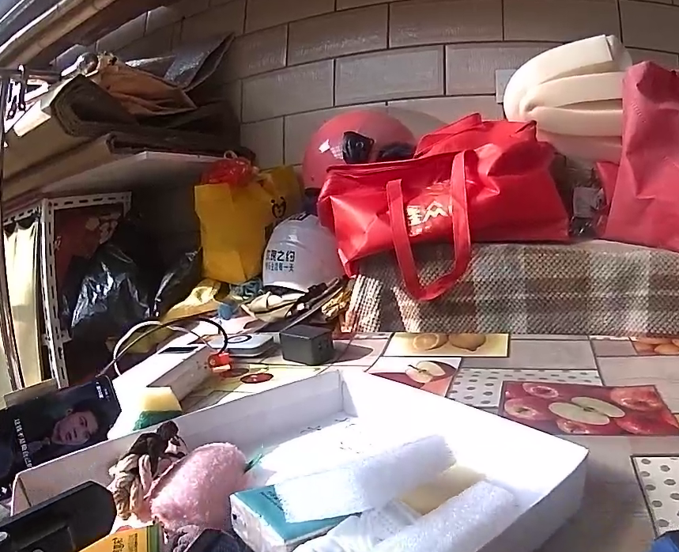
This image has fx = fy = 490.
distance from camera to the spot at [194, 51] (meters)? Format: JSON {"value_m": 1.209}
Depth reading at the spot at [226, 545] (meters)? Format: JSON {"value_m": 0.098}
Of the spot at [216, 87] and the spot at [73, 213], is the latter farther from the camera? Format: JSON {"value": false}
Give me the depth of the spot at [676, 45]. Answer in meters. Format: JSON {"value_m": 0.848}
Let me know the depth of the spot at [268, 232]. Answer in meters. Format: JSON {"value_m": 1.055}
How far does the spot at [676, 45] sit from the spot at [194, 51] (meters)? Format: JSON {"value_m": 1.187}
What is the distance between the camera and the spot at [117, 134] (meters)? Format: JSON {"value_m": 0.845}
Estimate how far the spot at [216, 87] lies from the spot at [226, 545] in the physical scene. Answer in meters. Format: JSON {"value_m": 1.402}
